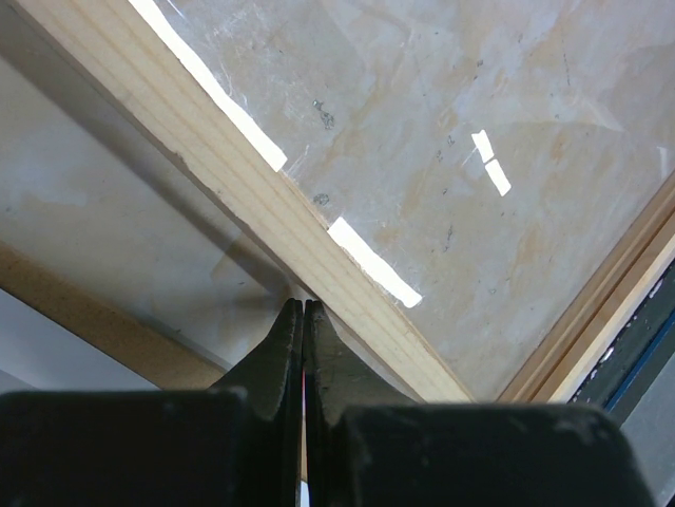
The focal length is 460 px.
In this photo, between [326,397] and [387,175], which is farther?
[387,175]

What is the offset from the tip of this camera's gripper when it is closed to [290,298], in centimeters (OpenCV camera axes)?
(-0.5, -0.5, -0.1)

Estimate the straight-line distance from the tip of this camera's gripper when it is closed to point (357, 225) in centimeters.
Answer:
3.4

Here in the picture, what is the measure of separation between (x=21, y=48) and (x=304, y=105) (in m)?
0.068

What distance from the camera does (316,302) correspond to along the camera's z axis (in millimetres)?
143

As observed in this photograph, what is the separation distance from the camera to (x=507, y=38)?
0.167m

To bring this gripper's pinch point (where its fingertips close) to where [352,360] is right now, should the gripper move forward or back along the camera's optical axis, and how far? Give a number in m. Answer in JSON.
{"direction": "back", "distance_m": 0.053}

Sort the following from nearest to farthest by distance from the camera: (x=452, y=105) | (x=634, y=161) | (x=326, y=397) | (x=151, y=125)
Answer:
(x=326, y=397)
(x=151, y=125)
(x=452, y=105)
(x=634, y=161)

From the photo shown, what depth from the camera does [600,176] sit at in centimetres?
24.6

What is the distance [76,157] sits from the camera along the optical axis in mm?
97

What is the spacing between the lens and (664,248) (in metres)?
0.307

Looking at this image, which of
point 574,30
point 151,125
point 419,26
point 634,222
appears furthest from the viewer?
point 634,222

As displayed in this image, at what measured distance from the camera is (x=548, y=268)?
0.250m

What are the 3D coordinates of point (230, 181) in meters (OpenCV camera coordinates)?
(-0.027, -0.018, 0.114)

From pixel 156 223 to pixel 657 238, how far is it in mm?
316

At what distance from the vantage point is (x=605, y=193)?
0.844 ft

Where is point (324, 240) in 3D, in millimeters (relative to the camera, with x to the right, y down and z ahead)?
(-4, -4, 139)

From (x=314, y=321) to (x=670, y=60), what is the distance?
0.804ft

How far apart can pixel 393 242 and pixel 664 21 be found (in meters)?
0.183

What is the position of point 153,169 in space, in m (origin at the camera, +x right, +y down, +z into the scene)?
(-0.045, -0.021, 0.109)

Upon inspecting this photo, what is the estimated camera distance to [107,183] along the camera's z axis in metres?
0.103

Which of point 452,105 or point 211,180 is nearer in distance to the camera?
point 211,180

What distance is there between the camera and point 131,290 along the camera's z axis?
116 mm

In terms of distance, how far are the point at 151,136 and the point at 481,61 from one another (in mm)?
120

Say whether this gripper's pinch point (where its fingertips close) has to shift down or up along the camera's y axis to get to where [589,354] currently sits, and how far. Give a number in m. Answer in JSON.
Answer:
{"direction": "down", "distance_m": 0.043}

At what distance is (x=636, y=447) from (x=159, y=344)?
1.723ft

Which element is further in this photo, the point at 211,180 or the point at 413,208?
the point at 413,208
